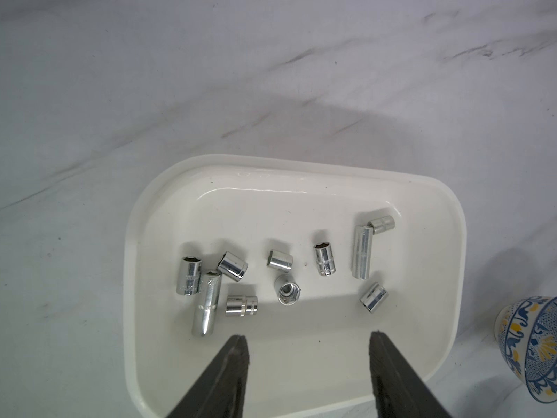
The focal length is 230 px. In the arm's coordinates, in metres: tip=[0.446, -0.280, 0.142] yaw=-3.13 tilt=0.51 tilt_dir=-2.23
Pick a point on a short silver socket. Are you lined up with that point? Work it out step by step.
Short silver socket: pixel (280, 260)
Spot straight below the gripper: (254, 259)
Error right in the image: about 0.023 m
Error up in the image: about -0.002 m
Image right, in the arm's axes = (cos(yaw), sin(yaw)) = (cos(-3.13), sin(-3.13)) = (-1.000, -0.012)
Image up, in the arm's axes = (-sin(yaw), cos(yaw)) = (0.012, -1.000)
Move = error right * image right + error up * image up = 0.023 * (-1.000, -0.012) + (-0.002) * (0.012, -1.000) = (-0.023, 0.002) m
New position = tip + move = (0.446, -0.280) + (-0.023, 0.002) = (0.423, -0.278) m
Distance to move = sqrt((-0.023)^2 + 0.002^2) = 0.023 m
Lined up (within 0.02 m)? 0.023 >= 0.02, so no
